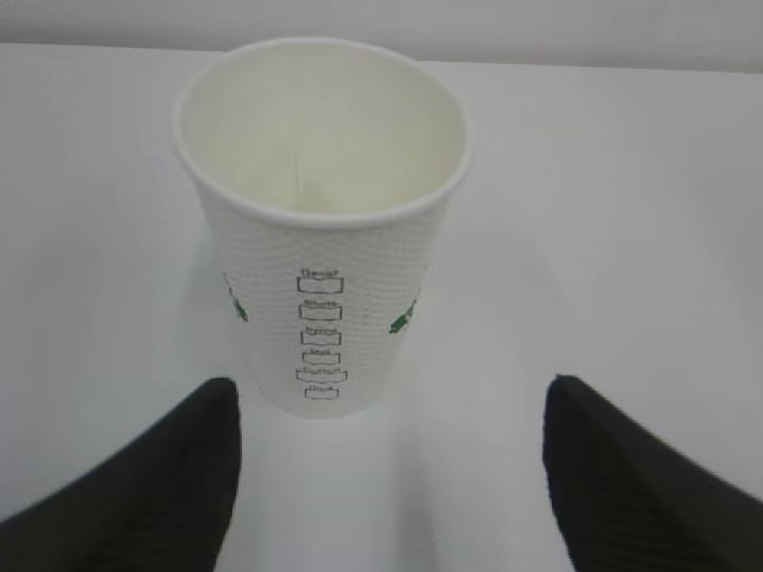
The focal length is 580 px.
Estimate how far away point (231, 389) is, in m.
0.114
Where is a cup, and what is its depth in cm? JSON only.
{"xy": [323, 228], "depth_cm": 13.4}
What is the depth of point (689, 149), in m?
0.383
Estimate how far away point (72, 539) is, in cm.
6.7
